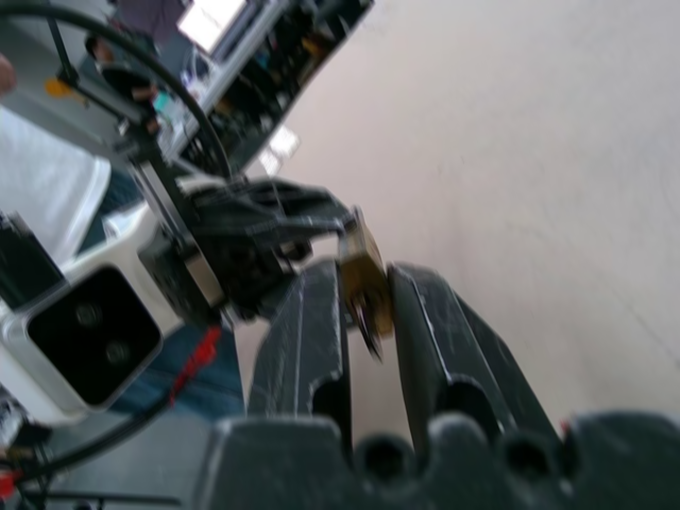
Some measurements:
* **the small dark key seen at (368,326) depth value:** 10.4 cm
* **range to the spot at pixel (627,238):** 16.4 cm
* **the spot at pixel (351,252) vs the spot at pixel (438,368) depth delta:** 3.8 cm
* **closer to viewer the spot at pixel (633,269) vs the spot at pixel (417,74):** the spot at pixel (633,269)
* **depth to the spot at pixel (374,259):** 10.2 cm
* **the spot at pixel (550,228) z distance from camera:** 19.2 cm
